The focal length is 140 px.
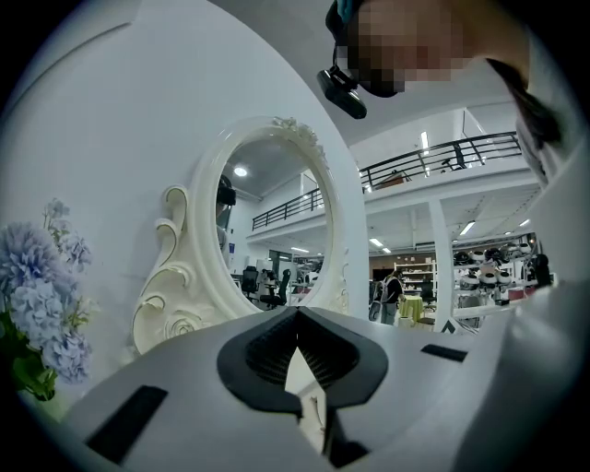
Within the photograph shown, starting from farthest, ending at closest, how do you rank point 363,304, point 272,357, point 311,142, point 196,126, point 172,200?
point 363,304 > point 311,142 > point 196,126 > point 172,200 > point 272,357

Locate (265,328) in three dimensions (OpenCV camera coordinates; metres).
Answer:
(-0.018, 0.053, 0.072)

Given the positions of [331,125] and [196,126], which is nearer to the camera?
[196,126]

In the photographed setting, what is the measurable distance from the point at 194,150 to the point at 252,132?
0.182 m

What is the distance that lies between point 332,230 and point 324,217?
2.62 inches

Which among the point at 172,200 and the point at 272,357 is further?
the point at 172,200

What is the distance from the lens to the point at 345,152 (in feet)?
3.197

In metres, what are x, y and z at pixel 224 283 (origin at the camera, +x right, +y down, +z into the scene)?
(-0.126, 0.082, 0.225)

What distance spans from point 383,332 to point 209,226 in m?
0.263

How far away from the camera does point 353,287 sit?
2.213 ft

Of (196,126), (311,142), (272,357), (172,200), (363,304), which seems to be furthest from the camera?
(363,304)

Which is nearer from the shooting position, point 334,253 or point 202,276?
point 202,276

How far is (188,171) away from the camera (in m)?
0.201

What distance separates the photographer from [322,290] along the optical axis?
1.431 ft

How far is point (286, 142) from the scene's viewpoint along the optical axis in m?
0.450

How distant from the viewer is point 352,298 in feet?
2.147

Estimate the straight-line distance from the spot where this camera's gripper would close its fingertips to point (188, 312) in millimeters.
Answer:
203

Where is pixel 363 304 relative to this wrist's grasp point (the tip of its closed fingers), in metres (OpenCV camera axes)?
(0.448, 0.397, 0.714)

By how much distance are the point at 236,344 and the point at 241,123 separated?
425 millimetres

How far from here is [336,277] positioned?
52.2 cm

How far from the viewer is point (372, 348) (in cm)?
4.9

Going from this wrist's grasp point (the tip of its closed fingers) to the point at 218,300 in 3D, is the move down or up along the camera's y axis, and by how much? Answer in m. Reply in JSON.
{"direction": "down", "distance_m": 0.058}

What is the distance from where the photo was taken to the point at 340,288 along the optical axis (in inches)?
21.10

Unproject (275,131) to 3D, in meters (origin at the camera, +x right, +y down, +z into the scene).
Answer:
(-0.067, -0.352, 0.392)

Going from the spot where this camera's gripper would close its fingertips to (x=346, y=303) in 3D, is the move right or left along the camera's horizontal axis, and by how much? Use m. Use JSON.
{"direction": "right", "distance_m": 0.213}

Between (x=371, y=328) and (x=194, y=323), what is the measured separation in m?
0.248

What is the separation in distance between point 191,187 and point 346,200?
2.346 ft
